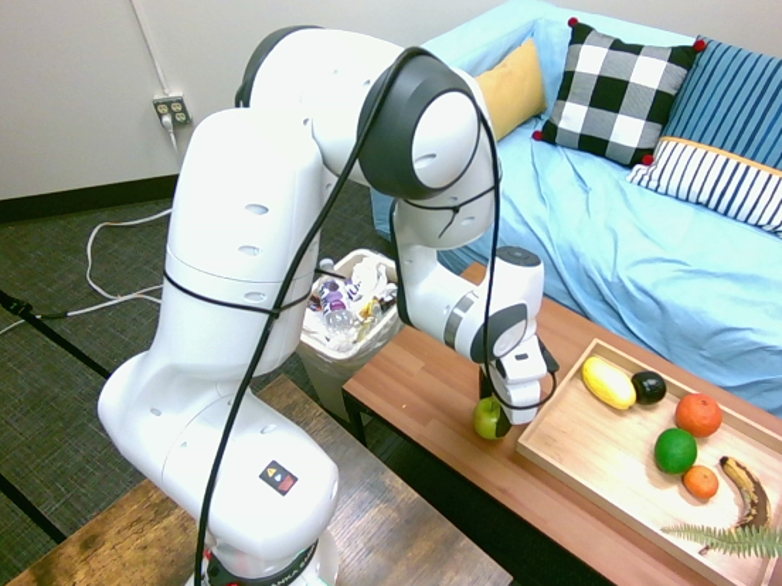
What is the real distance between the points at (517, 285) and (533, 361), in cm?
13.5
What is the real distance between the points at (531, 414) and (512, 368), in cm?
8.7
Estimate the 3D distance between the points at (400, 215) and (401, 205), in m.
0.012
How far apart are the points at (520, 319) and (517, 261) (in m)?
0.082
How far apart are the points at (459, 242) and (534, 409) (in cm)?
36.8
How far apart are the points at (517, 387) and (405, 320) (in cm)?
19.4
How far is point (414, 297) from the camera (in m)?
0.776
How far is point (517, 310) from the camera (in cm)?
75.2
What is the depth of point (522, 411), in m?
0.843
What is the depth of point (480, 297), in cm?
75.2
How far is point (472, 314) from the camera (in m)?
0.740
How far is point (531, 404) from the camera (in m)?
0.841
